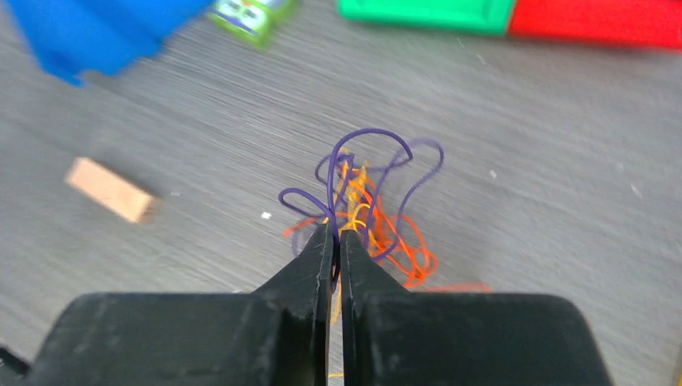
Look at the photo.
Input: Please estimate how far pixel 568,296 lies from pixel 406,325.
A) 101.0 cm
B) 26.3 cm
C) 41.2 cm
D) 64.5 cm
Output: B
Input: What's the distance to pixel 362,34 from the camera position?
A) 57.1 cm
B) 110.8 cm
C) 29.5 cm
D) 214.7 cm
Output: C
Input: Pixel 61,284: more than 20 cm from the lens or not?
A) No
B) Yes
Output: B
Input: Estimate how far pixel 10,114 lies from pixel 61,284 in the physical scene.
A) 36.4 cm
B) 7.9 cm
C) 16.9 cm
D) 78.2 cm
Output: C
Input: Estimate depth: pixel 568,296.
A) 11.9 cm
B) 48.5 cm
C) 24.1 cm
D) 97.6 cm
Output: C
